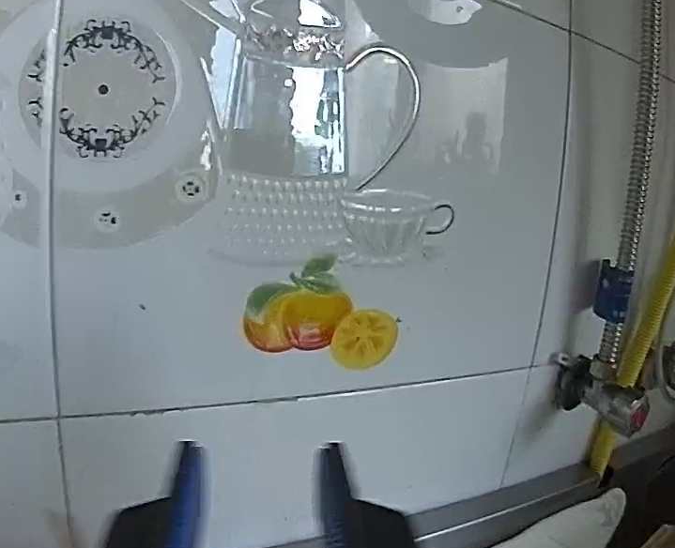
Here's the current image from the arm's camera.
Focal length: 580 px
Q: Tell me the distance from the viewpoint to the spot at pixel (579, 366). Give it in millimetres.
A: about 435 mm
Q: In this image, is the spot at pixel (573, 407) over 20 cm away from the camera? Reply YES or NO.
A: YES
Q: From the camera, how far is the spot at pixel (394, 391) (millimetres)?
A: about 361 mm
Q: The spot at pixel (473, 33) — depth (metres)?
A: about 0.331 m
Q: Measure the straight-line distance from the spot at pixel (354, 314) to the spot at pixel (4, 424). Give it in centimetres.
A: about 20.2 cm
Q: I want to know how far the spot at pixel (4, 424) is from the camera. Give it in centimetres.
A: about 24.9 cm
